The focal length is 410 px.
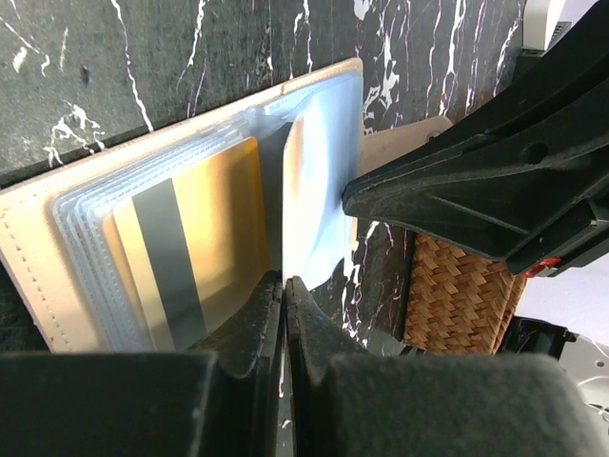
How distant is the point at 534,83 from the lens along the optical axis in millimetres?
157

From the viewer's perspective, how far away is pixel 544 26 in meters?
0.43

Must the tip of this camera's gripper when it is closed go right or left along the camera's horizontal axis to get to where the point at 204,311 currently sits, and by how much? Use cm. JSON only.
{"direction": "left", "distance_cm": 2.8}

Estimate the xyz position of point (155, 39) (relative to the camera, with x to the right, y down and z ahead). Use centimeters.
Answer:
(-3.9, -4.9, 10.5)

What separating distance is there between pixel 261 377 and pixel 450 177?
12.7 cm

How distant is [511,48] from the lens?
1.394ft

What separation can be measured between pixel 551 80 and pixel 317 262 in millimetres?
119

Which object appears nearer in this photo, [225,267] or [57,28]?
[57,28]

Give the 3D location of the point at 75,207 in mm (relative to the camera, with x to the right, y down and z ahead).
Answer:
(-56, -5, 98)

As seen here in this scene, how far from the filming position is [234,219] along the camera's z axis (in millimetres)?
147

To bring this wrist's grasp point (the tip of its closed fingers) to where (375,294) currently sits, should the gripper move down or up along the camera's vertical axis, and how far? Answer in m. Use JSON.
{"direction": "down", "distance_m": 0.029}

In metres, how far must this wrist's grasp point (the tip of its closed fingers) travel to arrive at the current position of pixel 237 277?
0.02

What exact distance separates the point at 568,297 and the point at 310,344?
32.14 inches

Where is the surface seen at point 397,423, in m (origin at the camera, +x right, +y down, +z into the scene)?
(0.007, 0.014, 0.030)

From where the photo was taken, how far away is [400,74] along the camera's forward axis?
22.9cm

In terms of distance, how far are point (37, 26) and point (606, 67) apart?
16.7 cm

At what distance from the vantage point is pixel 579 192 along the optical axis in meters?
0.15

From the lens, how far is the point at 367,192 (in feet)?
0.60

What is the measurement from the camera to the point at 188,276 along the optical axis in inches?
5.31

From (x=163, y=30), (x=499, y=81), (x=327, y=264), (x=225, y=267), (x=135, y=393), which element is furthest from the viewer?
(x=499, y=81)

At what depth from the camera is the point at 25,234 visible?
0.09 meters

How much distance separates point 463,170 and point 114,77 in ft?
0.42

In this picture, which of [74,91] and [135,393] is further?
[74,91]

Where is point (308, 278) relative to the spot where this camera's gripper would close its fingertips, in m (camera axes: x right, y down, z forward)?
(0.010, 0.005, 0.047)

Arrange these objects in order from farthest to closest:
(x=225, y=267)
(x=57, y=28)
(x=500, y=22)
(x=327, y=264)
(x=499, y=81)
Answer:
1. (x=499, y=81)
2. (x=500, y=22)
3. (x=327, y=264)
4. (x=225, y=267)
5. (x=57, y=28)

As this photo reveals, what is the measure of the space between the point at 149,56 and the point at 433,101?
0.23m

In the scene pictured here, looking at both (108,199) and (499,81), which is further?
(499,81)
